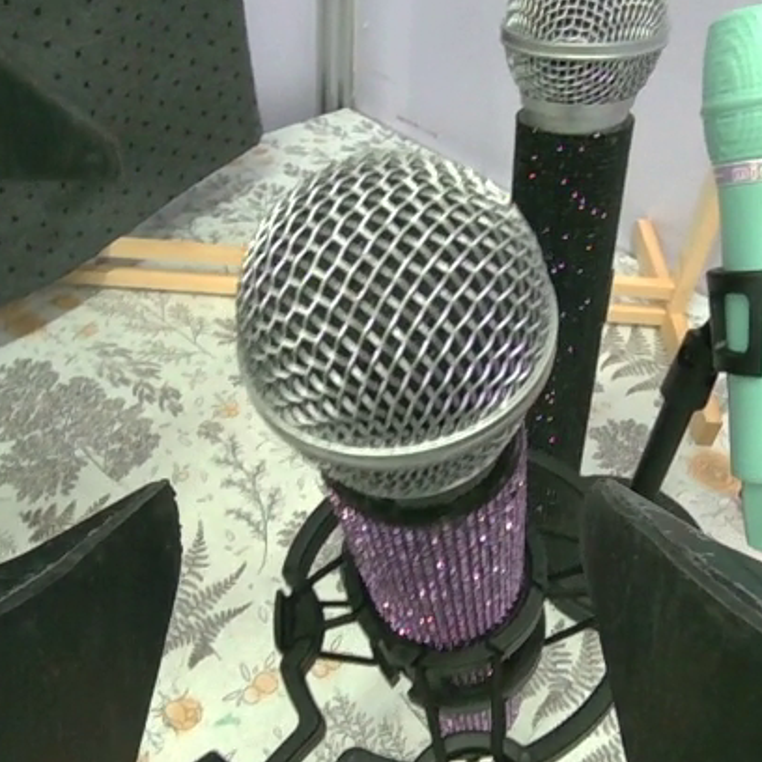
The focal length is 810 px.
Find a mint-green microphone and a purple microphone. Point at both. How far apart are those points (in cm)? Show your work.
Mint-green microphone: at (757, 109), depth ≈ 32.5 cm
Purple microphone: at (395, 286), depth ≈ 11.3 cm
Offset across the image ≈ 18.1 cm
Depth offset = 32.5 - 11.3 = 21.2 cm
Distance = √(offset across the image² + depth offset²) = √(18.1² + 21.2²) = 27.9 cm
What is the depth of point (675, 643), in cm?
10.2
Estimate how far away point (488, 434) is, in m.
0.117
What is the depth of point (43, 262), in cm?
59.8
